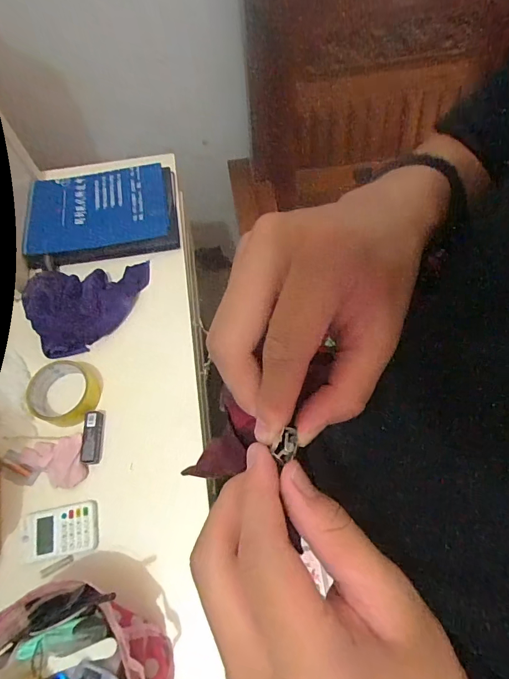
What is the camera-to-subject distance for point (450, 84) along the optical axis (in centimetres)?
80.8

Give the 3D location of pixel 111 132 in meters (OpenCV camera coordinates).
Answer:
(-0.325, -0.470, 0.910)

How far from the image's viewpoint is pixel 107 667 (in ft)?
1.224

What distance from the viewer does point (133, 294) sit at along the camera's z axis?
625 millimetres

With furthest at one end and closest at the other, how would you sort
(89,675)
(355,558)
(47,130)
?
(47,130) > (89,675) > (355,558)

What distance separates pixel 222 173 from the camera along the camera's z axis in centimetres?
105.1

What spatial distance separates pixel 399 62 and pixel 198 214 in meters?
0.600

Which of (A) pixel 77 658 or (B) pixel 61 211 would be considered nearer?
(A) pixel 77 658

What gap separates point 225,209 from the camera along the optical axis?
1.152 m

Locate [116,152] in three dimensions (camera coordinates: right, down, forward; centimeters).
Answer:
(-32.7, -44.2, 94.7)

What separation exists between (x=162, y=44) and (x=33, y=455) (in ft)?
2.517

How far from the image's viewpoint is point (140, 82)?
0.830 meters

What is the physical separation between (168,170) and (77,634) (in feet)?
2.200

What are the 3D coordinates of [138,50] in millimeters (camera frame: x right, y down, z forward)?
(-225, -559, 774)

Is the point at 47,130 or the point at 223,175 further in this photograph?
the point at 223,175

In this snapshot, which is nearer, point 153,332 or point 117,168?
point 153,332

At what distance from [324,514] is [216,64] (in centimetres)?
92.7

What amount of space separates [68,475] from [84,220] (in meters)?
0.402

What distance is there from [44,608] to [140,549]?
111mm

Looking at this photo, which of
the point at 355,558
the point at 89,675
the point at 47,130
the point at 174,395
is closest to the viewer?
the point at 355,558

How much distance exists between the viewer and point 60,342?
1.935 ft

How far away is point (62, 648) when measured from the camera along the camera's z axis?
1.244 feet

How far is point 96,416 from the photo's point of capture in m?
0.538
